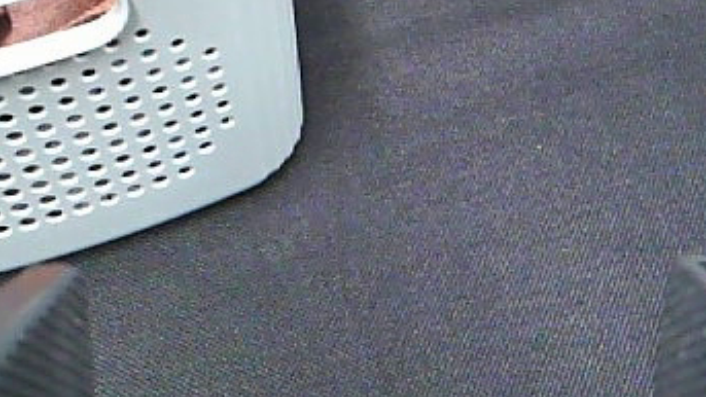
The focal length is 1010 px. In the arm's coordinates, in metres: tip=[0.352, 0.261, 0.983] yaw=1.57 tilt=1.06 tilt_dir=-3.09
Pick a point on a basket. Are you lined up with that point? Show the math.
Basket: at (66, 157)
Where the gripper would land, going straight down: below the image
Error right in the image: about -0.120 m
Error up in the image: about 0.154 m
Image right, in the arm's axes = (cos(yaw), sin(yaw)) = (cos(1.57), sin(1.57)) = (0.001, 1.000)
Image up, in the arm's axes = (-sin(yaw), cos(yaw)) = (-1.000, 0.001)
Move = error right * image right + error up * image up = -0.120 * (0.001, 1.000) + 0.154 * (-1.000, 0.001) = (-0.154, -0.120) m
Goal = tip + move = (0.352, 0.261) + (-0.154, -0.120) = (0.198, 0.141) m
Distance to move = sqrt((-0.154)^2 + (-0.120)^2) = 0.195 m
Lined up (within 0.02 m)? 0.195 >= 0.02, so no
